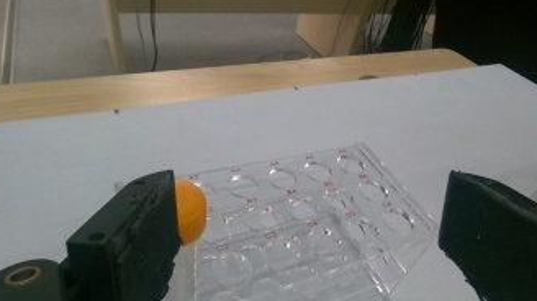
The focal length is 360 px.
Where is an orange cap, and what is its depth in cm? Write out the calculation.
Position in the image: (190, 195)
Edges: (189, 182), (194, 241)
Apparent span = sqrt((194 - 189)^2 + (241 - 182)^2) = 59 px
Real span: about 1.9 cm
Depth = focal length * real span / apparent span = 360 * 1.9 / 59 = 11.6 cm
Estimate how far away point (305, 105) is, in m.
0.399
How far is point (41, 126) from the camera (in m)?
0.306
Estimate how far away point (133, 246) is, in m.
0.068
